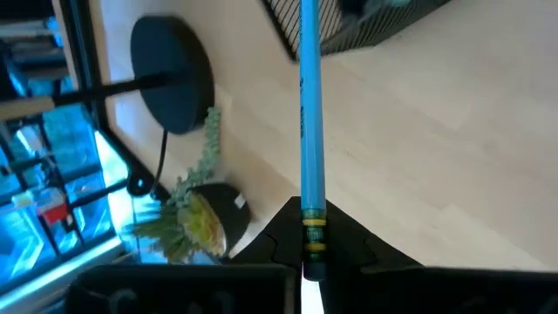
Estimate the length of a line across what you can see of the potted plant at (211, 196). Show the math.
Actual span: about 10.1 cm
Opposite edges: (185, 179), (249, 221)
Apparent span = sqrt((249 - 185)^2 + (221 - 179)^2) = 77 px
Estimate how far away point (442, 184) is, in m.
0.21
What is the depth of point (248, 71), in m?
0.30
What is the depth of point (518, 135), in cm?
17.0
